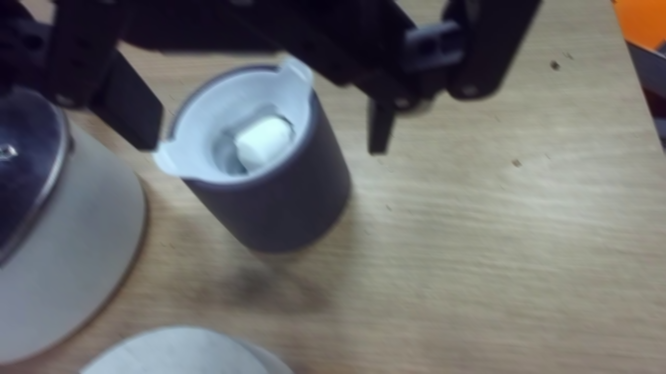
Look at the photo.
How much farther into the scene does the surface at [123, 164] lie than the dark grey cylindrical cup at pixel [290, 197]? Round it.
8 centimetres
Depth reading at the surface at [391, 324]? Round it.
22 centimetres
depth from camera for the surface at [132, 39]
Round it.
9 centimetres
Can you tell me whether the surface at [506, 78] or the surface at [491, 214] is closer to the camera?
the surface at [491, 214]
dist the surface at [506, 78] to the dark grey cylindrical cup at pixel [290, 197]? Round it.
20 centimetres
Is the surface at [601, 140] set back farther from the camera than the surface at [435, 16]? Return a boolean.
false
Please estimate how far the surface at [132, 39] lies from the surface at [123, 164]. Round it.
21 centimetres
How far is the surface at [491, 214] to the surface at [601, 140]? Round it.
9 centimetres
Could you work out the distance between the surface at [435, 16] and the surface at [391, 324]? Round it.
26 centimetres
